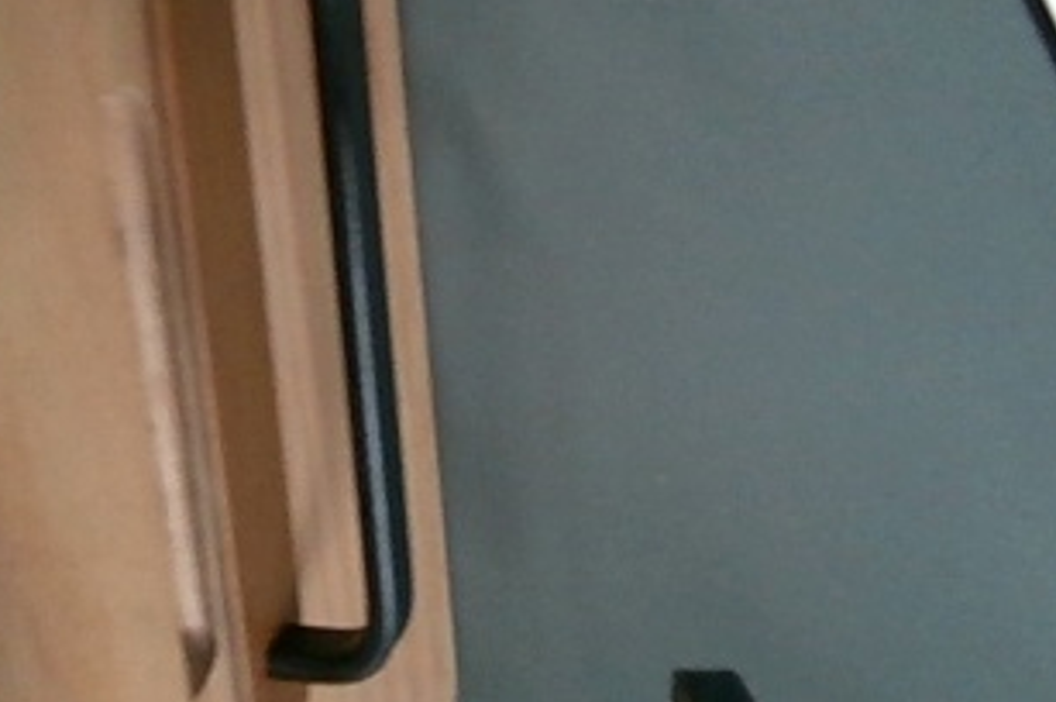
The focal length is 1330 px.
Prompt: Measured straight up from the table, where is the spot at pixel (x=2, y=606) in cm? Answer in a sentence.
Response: Measured up from the table, the spot at pixel (x=2, y=606) is at 22.0 cm.

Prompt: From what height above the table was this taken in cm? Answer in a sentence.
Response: The camera is 35.9 cm above the table.

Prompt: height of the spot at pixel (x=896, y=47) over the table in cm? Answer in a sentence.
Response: Measured up from the table, the spot at pixel (x=896, y=47) is at 0.0 cm.

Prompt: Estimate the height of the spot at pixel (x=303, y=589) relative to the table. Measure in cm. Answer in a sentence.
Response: Measured up from the table, the spot at pixel (x=303, y=589) is at 11.9 cm.

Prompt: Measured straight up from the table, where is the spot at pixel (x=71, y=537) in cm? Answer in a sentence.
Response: Measured up from the table, the spot at pixel (x=71, y=537) is at 20.1 cm.

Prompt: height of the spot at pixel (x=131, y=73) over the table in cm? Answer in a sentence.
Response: Measured up from the table, the spot at pixel (x=131, y=73) is at 16.0 cm.

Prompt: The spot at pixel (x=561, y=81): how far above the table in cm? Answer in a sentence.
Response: Relative to the table, the height of the spot at pixel (x=561, y=81) is 0.0 cm.

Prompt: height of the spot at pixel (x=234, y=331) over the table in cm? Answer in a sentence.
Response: The spot at pixel (x=234, y=331) is 13.5 cm above the table.

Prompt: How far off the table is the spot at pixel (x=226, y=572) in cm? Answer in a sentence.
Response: Measured up from the table, the spot at pixel (x=226, y=572) is at 15.2 cm.

